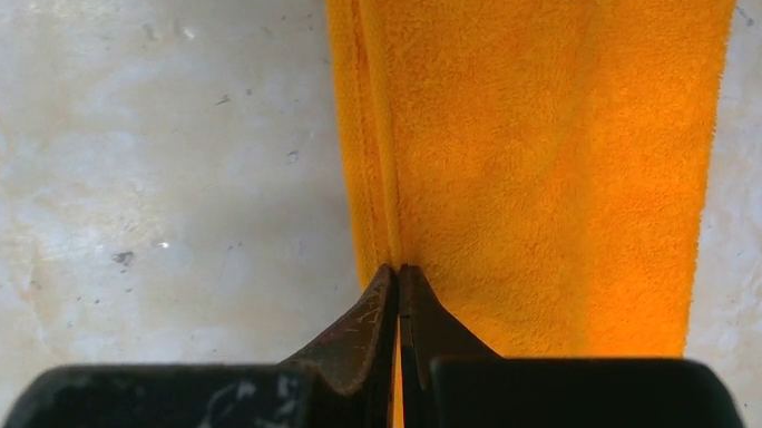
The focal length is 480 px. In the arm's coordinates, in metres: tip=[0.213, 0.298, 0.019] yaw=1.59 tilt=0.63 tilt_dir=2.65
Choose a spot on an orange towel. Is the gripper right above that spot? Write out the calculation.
Orange towel: at (527, 90)
Where the gripper would land: (395, 266)
Offset right in the image ≈ 0.036 m
Offset up in the image ≈ 0.055 m
Image right, in the arm's axes = (cos(yaw), sin(yaw)) = (cos(1.59), sin(1.59)) = (-0.019, 1.000)
Image up, in the arm's axes = (-sin(yaw), cos(yaw)) = (-1.000, -0.019)
Move = offset right × image right + offset up × image up = 0.036 × (-0.019, 1.000) + 0.055 × (-1.000, -0.019) = (-0.056, 0.035) m
Target = tip + move = (0.213, 0.298) + (-0.056, 0.035) = (0.157, 0.333) m
Length of the move = √((-0.056)² + 0.035²) = 0.066 m
Lined up (within 0.02 m)? 0.066 ≥ 0.02, so no
